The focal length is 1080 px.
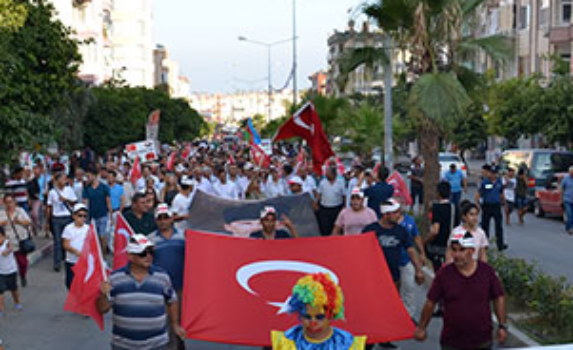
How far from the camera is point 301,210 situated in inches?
774

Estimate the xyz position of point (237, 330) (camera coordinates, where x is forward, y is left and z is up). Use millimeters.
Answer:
(9684, 444, -1393)

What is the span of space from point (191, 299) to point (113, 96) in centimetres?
4590

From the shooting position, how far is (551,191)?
32.4 meters

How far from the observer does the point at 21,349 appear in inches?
513

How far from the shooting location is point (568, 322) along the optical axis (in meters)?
11.3

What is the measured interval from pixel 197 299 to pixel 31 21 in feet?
60.2

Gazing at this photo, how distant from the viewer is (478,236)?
10.9 metres

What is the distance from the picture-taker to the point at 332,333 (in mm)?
5968

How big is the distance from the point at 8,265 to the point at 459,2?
10.4 metres

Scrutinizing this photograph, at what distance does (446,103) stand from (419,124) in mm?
1135

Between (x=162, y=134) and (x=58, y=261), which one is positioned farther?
(x=162, y=134)

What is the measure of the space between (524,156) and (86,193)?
20917 millimetres

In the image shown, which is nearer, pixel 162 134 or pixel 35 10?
pixel 35 10

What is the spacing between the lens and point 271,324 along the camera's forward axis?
9.75 m

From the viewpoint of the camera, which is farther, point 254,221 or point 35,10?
point 35,10

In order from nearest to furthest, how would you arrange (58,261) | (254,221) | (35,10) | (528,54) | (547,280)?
1. (547,280)
2. (254,221)
3. (58,261)
4. (35,10)
5. (528,54)

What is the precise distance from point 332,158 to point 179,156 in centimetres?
2111

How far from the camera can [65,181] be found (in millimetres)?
21642

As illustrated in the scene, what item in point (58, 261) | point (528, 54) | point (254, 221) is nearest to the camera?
point (254, 221)

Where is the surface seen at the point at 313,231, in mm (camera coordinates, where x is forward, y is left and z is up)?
(19498, -482, -1013)

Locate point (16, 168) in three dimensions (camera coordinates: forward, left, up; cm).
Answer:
(3617, 886, 19)

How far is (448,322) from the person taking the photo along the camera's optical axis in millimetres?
8271
